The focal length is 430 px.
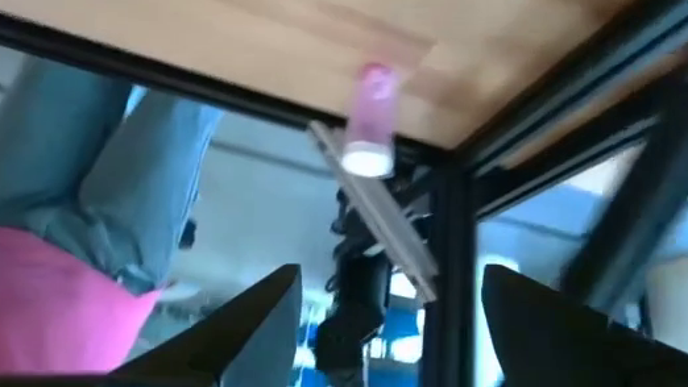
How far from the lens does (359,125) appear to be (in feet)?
0.759

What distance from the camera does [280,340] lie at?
0.075 m

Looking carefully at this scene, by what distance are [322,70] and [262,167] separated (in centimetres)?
177.0

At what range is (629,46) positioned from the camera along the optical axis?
192 millimetres

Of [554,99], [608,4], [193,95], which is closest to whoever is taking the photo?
[608,4]

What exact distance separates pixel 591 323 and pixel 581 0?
0.611 feet

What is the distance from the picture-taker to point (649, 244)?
0.172 m

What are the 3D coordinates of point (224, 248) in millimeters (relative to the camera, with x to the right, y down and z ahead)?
(-843, 389, 3023)

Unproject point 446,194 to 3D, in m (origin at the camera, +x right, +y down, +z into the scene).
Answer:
(0.075, 0.001, 0.309)

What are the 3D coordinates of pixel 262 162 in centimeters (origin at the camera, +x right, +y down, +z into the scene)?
(-37.2, -14.2, 197.8)

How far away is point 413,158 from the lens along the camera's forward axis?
32.5cm

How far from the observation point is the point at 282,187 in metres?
2.150

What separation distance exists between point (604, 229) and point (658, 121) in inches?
1.96

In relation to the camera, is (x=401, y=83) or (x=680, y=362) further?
(x=401, y=83)

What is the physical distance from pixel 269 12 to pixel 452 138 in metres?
0.158

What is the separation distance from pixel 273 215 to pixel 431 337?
87.97 inches

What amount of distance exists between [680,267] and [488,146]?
7.907ft

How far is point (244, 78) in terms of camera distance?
0.288 m

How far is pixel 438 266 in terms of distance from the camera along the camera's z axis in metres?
0.292

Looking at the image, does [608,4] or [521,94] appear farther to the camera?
[521,94]

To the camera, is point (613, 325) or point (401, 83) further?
point (401, 83)

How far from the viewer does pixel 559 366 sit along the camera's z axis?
73 millimetres

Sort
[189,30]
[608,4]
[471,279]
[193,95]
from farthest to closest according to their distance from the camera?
1. [193,95]
2. [471,279]
3. [189,30]
4. [608,4]
